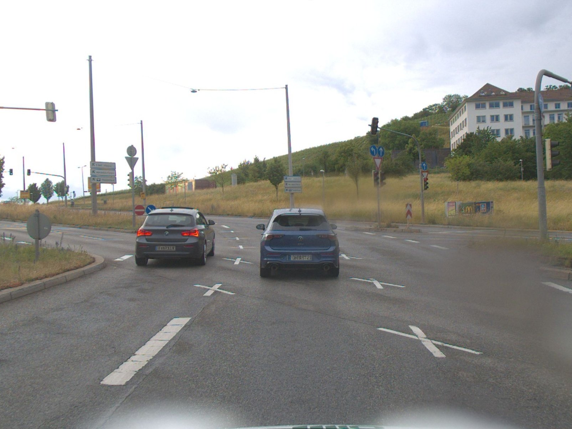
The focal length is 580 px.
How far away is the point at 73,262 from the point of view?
14193 mm

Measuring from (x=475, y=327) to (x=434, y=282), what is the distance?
439 centimetres

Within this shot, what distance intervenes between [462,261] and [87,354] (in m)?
11.2

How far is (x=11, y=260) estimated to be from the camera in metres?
13.4

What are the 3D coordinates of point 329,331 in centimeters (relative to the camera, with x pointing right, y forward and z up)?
(55, 737, -143)

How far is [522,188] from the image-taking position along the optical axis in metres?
59.1

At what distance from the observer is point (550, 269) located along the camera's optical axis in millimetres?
12482

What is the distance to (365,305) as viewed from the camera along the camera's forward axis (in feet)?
30.5

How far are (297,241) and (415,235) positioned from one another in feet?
50.6

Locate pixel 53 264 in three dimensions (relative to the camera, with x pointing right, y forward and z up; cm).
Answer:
(-532, 1343, -108)

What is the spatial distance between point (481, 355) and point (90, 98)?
42123mm

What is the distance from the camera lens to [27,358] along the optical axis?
20.8 feet

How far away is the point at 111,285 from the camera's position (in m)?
11.7

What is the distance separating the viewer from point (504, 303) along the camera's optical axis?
9430mm

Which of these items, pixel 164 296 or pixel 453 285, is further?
pixel 453 285

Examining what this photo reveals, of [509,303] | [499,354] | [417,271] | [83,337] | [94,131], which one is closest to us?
[499,354]

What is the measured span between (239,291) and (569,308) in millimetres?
5687

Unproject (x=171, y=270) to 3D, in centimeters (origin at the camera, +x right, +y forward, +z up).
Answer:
(-279, 1422, -131)

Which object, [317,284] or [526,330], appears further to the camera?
[317,284]

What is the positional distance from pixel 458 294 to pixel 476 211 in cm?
2961

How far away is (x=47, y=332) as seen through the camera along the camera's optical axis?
7479mm

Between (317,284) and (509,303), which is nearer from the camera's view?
(509,303)

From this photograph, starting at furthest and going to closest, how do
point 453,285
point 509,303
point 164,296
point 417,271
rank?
point 417,271
point 453,285
point 164,296
point 509,303
